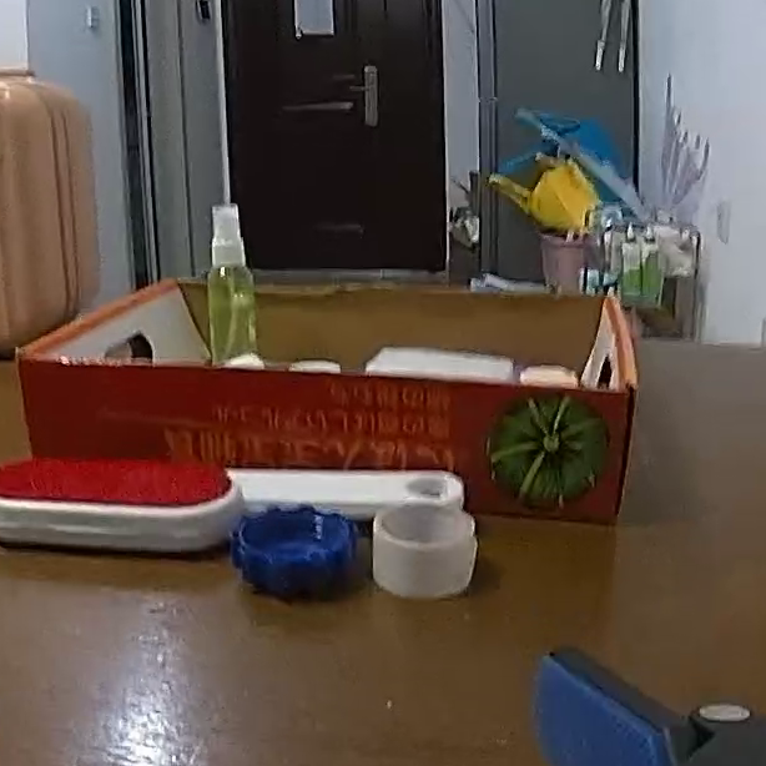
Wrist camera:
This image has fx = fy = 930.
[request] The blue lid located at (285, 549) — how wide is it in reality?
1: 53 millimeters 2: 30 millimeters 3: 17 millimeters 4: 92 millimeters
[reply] 1: 53 millimeters
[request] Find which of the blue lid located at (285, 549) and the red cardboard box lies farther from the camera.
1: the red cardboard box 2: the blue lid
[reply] 1: the red cardboard box
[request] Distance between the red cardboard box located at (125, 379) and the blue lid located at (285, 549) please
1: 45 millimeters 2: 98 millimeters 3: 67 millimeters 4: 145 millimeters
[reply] 4: 145 millimeters
